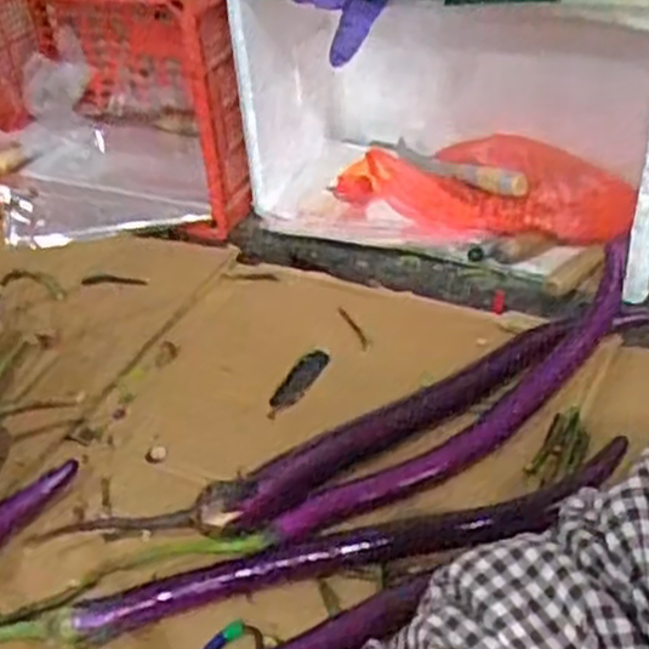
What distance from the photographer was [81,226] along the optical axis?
1.057m

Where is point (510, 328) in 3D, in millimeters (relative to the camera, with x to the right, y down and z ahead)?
(174, 3, 868)

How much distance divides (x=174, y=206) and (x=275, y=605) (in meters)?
0.543

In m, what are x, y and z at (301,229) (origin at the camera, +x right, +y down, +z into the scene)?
(-0.025, -0.103, 1.006)

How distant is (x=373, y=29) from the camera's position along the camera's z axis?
2.901 feet

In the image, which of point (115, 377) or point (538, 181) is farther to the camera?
point (538, 181)

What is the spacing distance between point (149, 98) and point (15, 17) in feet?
0.633

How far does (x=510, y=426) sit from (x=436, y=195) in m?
0.287

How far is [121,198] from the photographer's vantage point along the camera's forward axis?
3.416 feet

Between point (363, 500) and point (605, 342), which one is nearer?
point (363, 500)

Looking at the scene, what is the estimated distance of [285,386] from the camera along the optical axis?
83.0cm

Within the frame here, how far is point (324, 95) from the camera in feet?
3.424

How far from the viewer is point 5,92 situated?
1.217 m

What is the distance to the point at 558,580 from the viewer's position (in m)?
0.357

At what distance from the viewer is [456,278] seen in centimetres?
96.0

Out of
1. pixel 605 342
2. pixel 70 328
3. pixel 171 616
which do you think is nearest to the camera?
pixel 171 616

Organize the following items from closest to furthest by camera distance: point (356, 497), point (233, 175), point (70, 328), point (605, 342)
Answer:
1. point (356, 497)
2. point (605, 342)
3. point (70, 328)
4. point (233, 175)

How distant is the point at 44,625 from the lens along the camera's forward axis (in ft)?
2.020

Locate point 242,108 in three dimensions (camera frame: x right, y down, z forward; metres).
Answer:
(-0.091, -0.237, 1.015)

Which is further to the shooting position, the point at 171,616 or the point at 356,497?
the point at 356,497

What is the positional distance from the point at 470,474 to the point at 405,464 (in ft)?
0.165

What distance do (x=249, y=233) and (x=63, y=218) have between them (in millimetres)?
218

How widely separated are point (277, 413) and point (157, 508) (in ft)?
0.461
